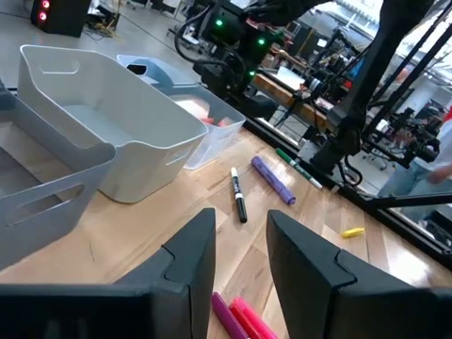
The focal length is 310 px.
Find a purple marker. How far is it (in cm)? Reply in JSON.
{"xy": [286, 194], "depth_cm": 55.3}
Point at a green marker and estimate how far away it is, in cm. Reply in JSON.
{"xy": [282, 154], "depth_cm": 75.8}
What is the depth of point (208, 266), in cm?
7.8
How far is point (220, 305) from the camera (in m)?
0.275
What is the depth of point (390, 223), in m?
0.735
